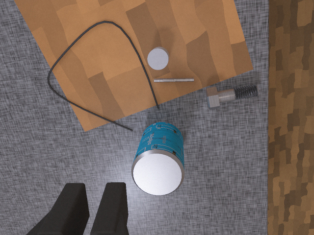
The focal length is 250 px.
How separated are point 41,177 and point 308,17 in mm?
1008

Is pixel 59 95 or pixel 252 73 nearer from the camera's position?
pixel 252 73

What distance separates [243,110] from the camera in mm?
410

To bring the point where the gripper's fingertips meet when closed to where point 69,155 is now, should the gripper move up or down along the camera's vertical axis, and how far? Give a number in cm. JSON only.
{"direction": "down", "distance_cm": 3.3}

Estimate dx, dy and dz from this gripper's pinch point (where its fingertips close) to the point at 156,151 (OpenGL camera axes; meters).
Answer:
(0.027, -0.007, -0.213)

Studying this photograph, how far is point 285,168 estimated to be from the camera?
112.2 cm

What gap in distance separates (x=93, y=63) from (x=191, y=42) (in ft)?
0.53

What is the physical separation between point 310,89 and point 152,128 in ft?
2.83

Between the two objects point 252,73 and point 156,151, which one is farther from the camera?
point 252,73

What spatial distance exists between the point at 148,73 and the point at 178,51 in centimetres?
5.8

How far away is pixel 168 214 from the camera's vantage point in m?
0.50

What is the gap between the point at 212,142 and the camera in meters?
0.43

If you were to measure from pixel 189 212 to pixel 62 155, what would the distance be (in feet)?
0.89

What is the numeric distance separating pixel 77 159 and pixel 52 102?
0.12 meters

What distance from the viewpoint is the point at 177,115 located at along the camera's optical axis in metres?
0.42

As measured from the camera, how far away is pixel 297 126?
3.444 feet

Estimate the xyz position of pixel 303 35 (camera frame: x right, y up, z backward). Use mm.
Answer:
(548, 307, -927)

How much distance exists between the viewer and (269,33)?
934 mm

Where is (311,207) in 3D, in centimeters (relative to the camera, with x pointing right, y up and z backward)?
(73.8, -43.2, -118.2)

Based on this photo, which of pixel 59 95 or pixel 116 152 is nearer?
pixel 59 95

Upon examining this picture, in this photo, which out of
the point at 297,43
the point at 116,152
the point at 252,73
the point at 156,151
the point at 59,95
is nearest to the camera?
the point at 156,151

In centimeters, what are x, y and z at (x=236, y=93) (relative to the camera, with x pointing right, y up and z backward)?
(12.1, 3.6, -37.7)

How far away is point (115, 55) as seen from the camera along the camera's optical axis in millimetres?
396

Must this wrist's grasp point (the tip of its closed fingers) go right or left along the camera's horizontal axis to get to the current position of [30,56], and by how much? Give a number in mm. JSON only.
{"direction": "left", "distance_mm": 181}

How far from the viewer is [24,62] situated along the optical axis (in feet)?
1.35

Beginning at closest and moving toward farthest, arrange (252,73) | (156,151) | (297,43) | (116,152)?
(156,151), (252,73), (116,152), (297,43)

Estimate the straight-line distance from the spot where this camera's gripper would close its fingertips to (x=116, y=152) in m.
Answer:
0.35
